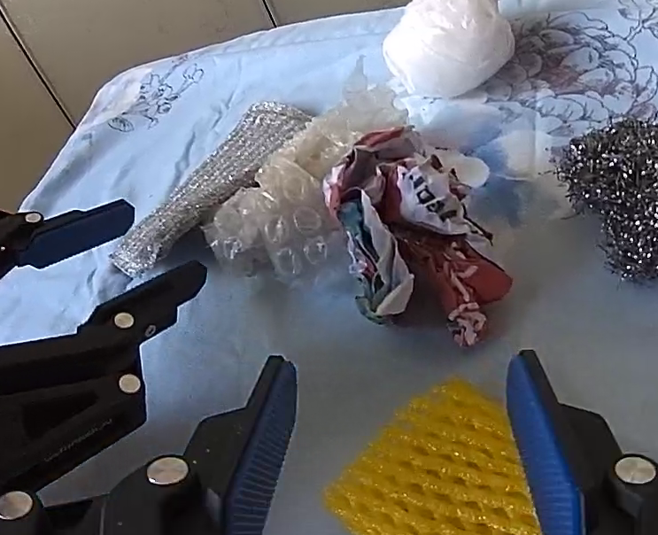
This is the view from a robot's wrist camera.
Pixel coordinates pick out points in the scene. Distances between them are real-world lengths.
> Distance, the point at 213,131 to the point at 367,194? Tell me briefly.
About 19.5 centimetres apart.
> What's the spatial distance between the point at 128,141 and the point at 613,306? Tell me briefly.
About 34.0 centimetres apart.
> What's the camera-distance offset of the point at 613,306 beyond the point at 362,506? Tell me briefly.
By about 2.2 centimetres.
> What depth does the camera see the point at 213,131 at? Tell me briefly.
Depth: 33.4 centimetres.
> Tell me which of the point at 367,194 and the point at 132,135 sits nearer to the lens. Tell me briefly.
The point at 367,194, by the look of it.
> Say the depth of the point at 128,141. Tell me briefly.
Somewhere near 37.6 centimetres.
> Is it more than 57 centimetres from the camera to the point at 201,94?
no
